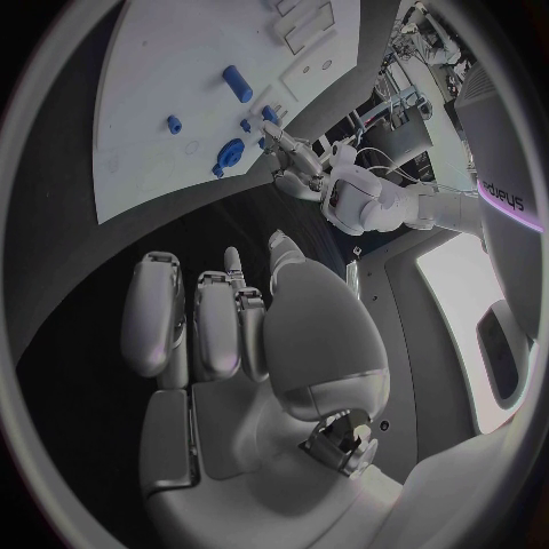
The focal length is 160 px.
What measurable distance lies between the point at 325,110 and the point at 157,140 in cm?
47.5

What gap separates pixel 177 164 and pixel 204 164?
0.207 feet

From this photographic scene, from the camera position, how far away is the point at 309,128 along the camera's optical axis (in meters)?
0.430

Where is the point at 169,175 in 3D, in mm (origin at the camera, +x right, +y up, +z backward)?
(-160, 125, -195)

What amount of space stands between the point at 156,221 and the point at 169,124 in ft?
0.710

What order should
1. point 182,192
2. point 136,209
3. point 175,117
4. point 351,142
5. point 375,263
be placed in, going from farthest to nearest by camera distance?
1. point 375,263
2. point 351,142
3. point 182,192
4. point 136,209
5. point 175,117

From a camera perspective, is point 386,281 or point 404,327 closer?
point 404,327

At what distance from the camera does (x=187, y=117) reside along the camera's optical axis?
0.125 meters

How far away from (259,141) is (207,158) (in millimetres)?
141

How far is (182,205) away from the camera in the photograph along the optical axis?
31.1cm

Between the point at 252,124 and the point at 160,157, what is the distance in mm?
174

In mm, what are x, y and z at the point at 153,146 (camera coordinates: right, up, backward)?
(-141, 123, -129)

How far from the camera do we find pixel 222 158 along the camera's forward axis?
0.255 meters

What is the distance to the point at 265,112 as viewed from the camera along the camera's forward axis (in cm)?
20.5

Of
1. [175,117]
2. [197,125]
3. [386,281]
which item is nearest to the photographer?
[175,117]

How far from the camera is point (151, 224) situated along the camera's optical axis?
262 mm

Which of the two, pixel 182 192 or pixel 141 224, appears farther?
pixel 182 192

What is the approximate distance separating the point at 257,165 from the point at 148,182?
36.3cm

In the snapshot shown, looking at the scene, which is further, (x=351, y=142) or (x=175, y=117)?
(x=351, y=142)

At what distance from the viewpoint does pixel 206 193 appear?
0.368 meters

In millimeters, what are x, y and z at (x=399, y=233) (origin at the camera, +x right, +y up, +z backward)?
(2385, 592, -2221)

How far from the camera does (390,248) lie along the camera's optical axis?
7.222 feet

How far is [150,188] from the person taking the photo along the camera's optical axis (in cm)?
17.9
